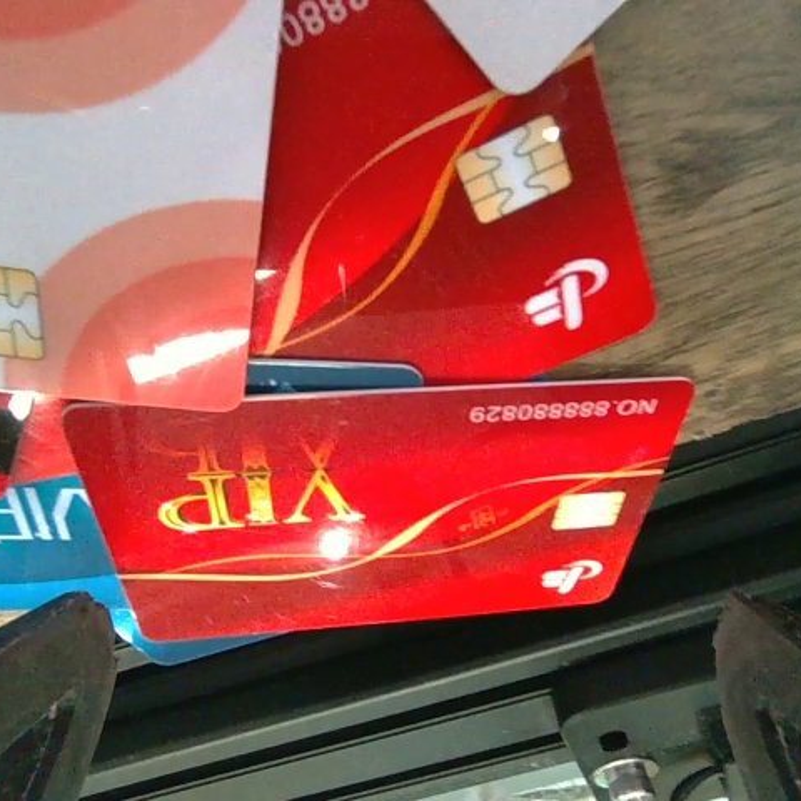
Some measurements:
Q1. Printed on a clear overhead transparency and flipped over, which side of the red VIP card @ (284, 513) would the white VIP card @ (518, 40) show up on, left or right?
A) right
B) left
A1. B

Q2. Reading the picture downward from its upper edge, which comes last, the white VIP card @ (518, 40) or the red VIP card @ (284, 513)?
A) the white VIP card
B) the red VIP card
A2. B

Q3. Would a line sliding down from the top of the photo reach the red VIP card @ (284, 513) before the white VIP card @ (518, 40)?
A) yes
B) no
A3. B

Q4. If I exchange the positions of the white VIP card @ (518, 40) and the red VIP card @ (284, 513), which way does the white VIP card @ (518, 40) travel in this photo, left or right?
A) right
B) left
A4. B

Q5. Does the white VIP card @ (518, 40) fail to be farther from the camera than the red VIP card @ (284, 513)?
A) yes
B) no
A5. A

